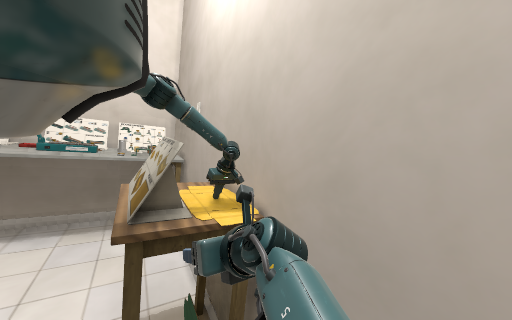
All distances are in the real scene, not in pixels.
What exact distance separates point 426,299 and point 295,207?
0.322m

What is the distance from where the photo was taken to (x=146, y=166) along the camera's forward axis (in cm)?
81.6

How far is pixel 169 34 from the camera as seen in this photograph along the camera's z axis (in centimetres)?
215.6

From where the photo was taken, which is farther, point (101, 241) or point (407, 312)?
point (101, 241)

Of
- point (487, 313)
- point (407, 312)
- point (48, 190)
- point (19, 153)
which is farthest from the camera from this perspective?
point (48, 190)

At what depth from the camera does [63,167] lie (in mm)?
1881

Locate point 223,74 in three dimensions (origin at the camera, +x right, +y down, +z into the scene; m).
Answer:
(-0.180, -0.474, 1.117)

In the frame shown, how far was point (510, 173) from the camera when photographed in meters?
0.260

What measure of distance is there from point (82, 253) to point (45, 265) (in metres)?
0.200

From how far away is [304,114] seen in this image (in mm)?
576

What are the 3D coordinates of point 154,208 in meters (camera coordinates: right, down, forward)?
(-0.325, 0.155, 0.645)

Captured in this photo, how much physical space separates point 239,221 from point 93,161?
206.5 cm

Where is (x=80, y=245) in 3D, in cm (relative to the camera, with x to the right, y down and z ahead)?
(-143.0, 69.7, 164.3)

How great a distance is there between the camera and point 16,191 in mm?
1747

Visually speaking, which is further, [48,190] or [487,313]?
[48,190]

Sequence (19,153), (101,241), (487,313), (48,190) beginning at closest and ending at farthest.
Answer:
1. (487,313)
2. (19,153)
3. (101,241)
4. (48,190)

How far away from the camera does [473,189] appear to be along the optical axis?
0.287 meters

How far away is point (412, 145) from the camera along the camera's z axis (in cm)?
35.2

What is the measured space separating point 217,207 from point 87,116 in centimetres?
196.5

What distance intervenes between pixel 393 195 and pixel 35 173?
103.48 inches

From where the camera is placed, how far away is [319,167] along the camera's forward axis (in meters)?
0.523

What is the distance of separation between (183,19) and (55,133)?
5.375 feet

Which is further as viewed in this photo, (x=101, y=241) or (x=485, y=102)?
(x=101, y=241)
